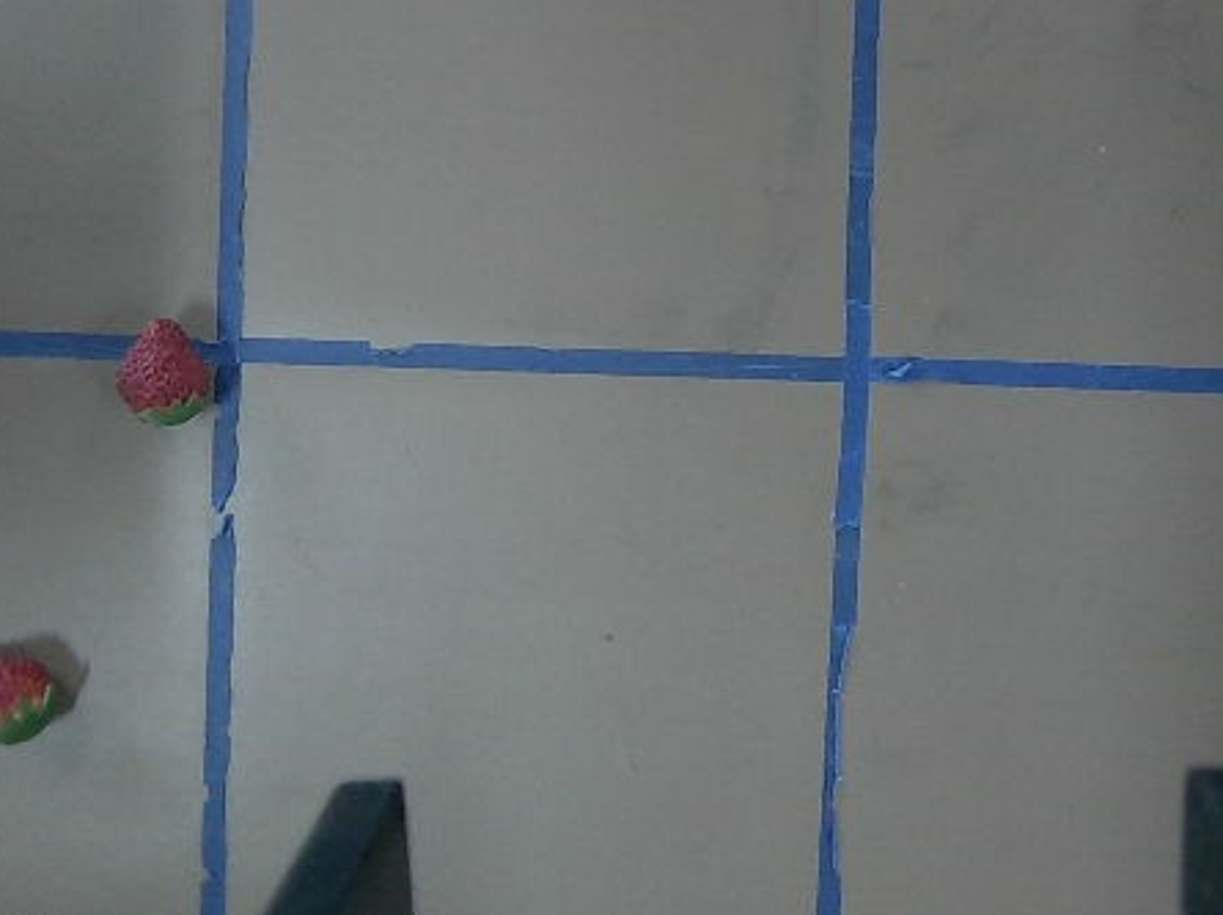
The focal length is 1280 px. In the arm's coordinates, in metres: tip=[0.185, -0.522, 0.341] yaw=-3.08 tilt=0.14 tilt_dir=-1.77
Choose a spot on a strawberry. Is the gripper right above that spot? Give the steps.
Strawberry: pixel (166, 380)
Where the gripper would land: (703, 516)
Gap right in the image ≈ -0.199 m
Gap up in the image ≈ 0.058 m
Image right, in the arm's axes = (cos(yaw), sin(yaw)) = (cos(-3.08), sin(-3.08)) = (-0.998, -0.062)
Image up, in the arm's axes = (-sin(yaw), cos(yaw)) = (0.062, -0.998)
Move = gap right × image right + gap up × image up = -0.199 × (-0.998, -0.062) + 0.058 × (0.062, -0.998) = (0.202, -0.046) m
New position = tip + move = (0.185, -0.522) + (0.202, -0.046) = (0.387, -0.568) m
Length of the move = √(0.202² + (-0.046)²) = 0.207 m
Lined up (within 0.02 m)? 0.207 ≥ 0.02, so no
